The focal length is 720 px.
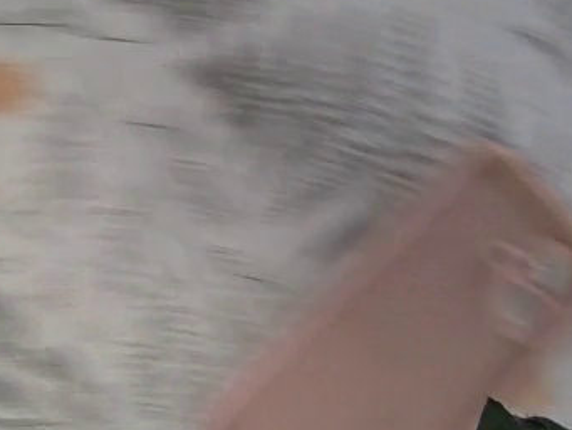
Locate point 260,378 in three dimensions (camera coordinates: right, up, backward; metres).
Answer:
(-0.010, -0.057, -0.254)

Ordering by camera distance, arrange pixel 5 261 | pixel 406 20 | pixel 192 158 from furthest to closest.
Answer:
pixel 406 20, pixel 192 158, pixel 5 261

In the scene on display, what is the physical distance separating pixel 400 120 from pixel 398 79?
0.01 metres

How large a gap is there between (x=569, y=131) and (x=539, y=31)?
0.130 feet

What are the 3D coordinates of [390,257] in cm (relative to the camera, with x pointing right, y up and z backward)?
(3.6, -1.5, -27.1)

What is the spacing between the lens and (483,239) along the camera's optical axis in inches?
11.16

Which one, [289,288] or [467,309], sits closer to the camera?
[289,288]

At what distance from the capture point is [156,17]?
0.804 feet

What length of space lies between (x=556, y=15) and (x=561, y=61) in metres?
0.02

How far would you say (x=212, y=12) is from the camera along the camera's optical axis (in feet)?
0.82

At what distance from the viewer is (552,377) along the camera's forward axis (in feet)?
0.96

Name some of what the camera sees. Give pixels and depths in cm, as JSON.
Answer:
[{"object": "case", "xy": [401, 353], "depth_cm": 27.2}]

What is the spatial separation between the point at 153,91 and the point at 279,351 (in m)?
0.10

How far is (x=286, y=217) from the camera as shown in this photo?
0.850ft

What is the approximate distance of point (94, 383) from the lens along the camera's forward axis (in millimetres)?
236

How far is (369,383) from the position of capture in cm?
26.7

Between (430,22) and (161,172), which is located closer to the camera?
(161,172)

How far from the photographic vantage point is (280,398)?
0.840 feet
